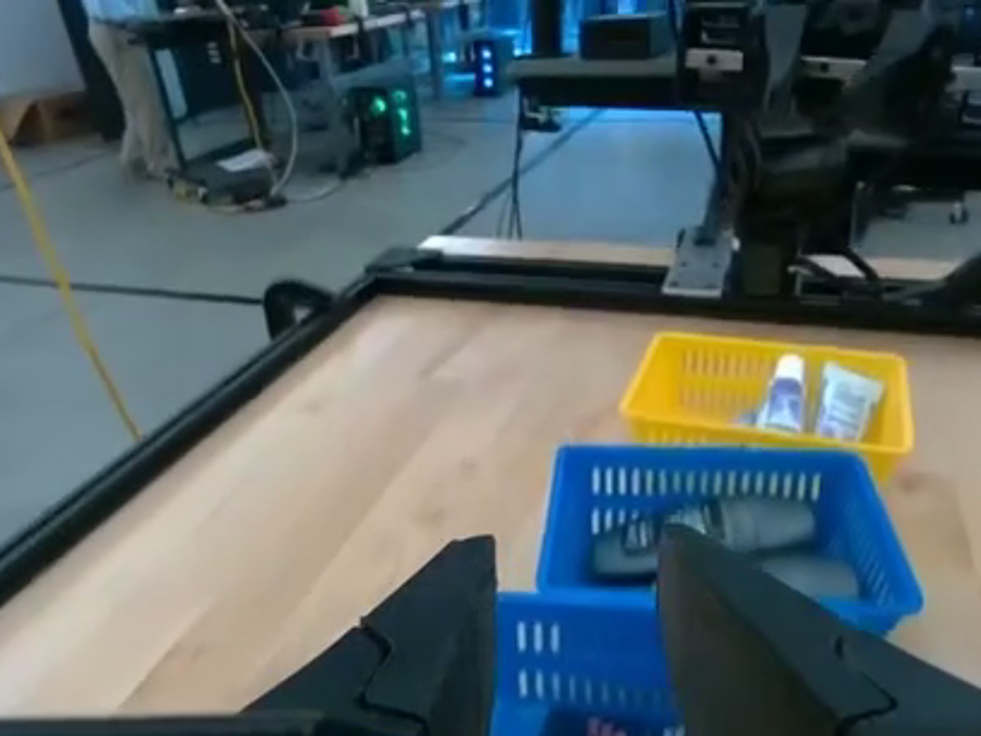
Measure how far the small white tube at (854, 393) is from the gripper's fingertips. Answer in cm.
It's 41.5 cm.
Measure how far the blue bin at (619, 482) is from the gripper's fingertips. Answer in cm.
It's 31.1 cm.
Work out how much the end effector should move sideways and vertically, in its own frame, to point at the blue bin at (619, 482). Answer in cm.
Move the gripper 5.3 cm right and 11.9 cm down.
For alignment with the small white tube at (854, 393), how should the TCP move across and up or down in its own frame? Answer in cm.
Shift 20.4 cm right and 9.2 cm down.
